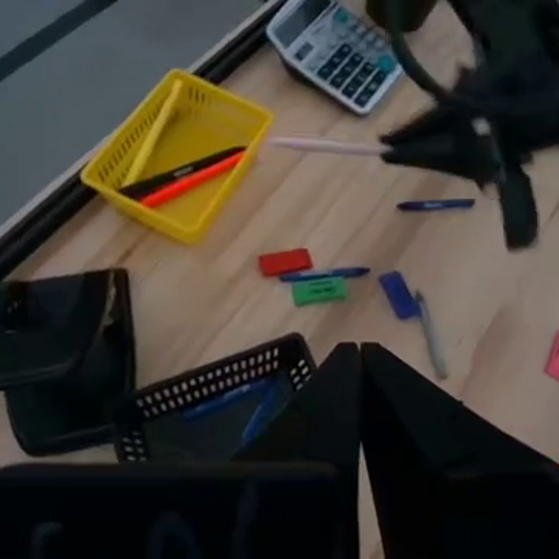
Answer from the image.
how far from the long yellow pencil near (138, 165) are the gripper tips right now
Tell me briefly. Answer: Around 16.9 in, I'd say.
